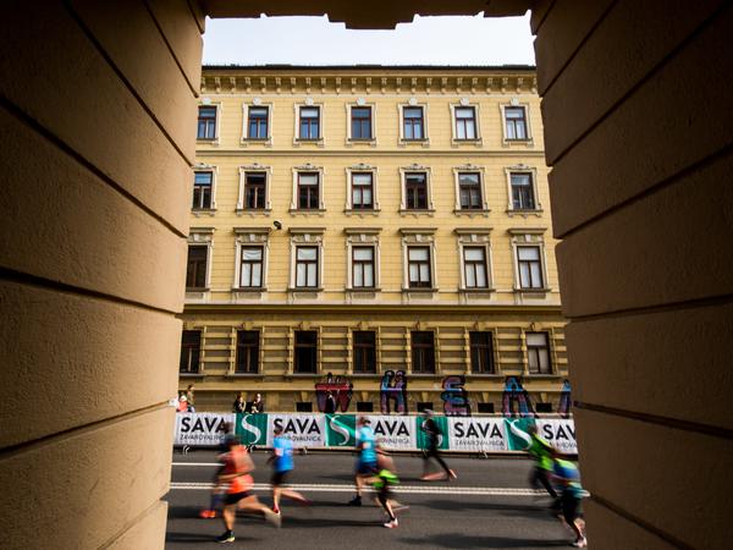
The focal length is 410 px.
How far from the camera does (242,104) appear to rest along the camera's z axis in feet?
66.7

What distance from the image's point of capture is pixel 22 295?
1.44m

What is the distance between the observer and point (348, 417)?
14.7 m

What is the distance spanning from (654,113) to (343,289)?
16496mm

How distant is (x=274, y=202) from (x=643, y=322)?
60.5 ft

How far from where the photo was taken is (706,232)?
172cm

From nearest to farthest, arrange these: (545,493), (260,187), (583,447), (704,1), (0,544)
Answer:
(0,544) → (704,1) → (583,447) → (545,493) → (260,187)

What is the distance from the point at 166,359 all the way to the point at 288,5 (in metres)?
2.70

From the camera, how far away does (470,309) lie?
59.6ft

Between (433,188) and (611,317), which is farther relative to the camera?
(433,188)

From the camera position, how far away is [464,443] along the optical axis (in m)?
14.5

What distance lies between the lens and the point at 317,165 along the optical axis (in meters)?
19.8

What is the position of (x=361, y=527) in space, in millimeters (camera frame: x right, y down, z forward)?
(-104, 4547, 7301)

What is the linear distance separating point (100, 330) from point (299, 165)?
18.8 meters

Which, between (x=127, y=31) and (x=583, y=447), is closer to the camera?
(x=127, y=31)

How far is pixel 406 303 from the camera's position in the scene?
1813 centimetres

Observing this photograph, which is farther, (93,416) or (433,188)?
(433,188)

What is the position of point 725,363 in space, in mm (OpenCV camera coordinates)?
(1391, 344, 1608)

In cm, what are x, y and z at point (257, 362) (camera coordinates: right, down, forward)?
(-481, 383, 1767)

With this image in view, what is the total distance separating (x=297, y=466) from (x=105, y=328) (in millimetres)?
11285

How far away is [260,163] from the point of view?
19.7 metres

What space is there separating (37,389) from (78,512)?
24.8 inches

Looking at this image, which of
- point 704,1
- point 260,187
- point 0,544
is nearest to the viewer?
point 0,544
